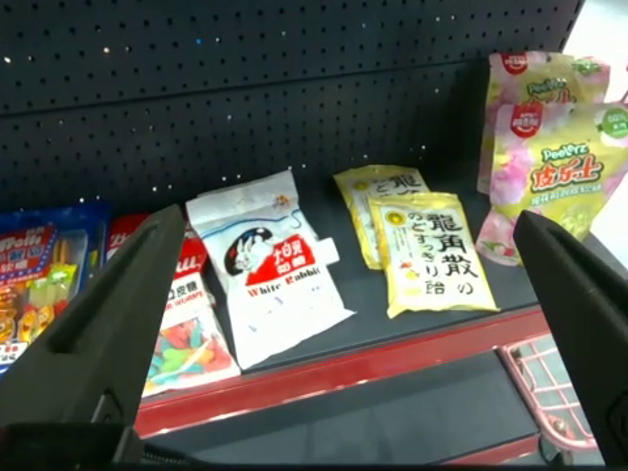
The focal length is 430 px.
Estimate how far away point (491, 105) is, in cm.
57.9
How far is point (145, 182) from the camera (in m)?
0.57
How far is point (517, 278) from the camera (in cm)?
54.4
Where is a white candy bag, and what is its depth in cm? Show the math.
Pixel: (249, 223)
Edge pixels: (229, 188), (297, 343)
Apparent size = √((297 - 229)² + (343 - 188)²) = 169 px
Real size ≈ 20.8 cm
Depth = focal length · real size / apparent size = 430 · 20.8 / 169 = 52.9 cm
